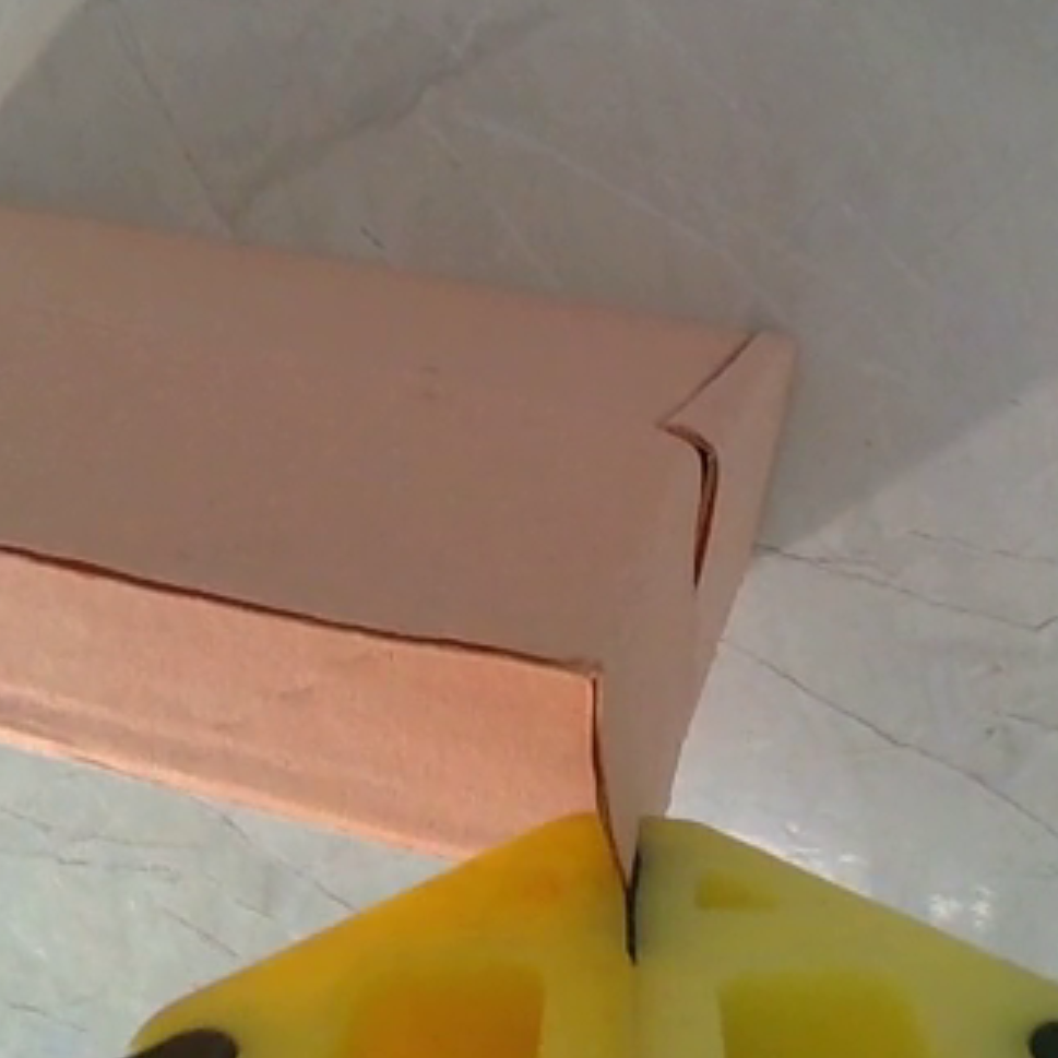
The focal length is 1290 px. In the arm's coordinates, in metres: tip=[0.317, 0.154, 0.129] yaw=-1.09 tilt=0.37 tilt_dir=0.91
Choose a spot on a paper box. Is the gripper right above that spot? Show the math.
Paper box: pixel (299, 633)
Where the gripper would land: (739, 546)
Offset right in the image ≈ -0.028 m
Offset up in the image ≈ 0.015 m, ignoring height (the point only appears below the landing spot because of the viewpoint)
Image right, in the arm's axes = (cos(yaw), sin(yaw)) = (cos(-1.09), sin(-1.09)) = (0.462, -0.887)
Image up, in the arm's axes = (-sin(yaw), cos(yaw)) = (0.887, 0.462)
Move = offset right · image right + offset up · image up = -0.028 · (0.462, -0.887) + 0.015 · (0.887, 0.462) = (0.000, 0.032) m
Goal = tip + move = (0.317, 0.154) + (0.000, 0.032) = (0.317, 0.186) m
Length of the move = √(0.000² + 0.032²) = 0.032 m
Lined up (within 0.02 m)? 0.032 ≥ 0.02, so no
